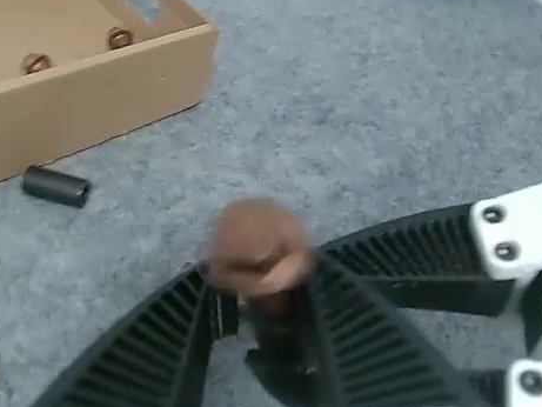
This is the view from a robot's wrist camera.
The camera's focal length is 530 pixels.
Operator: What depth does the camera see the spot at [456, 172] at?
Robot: 0.413m
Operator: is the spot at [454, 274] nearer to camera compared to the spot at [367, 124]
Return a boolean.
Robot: true
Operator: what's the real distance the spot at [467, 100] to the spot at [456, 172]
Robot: 0.101m
